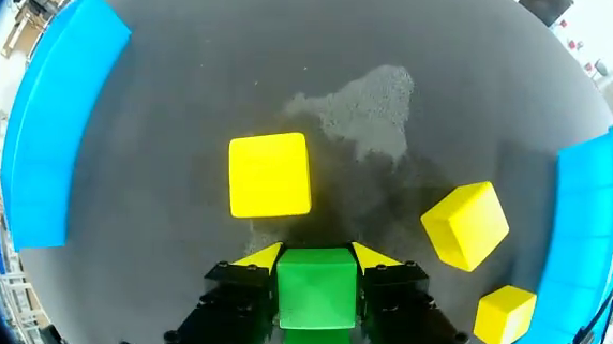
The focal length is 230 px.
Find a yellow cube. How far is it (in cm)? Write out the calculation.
Position in the image: (269, 165)
Edge pixels: (266, 135), (271, 216)
Size in pixels = √((271 − 266)² + (216 − 135)²) = 81 px
Physical size ≈ 2.9 cm
Depth = focal length × physical size / size in pixels = 230 × 2.9 / 81 = 8.2 cm
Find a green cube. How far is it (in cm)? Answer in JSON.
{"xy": [316, 278], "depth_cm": 7.8}
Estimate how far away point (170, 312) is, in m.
0.091
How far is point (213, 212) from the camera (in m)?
0.103
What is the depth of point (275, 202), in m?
0.077
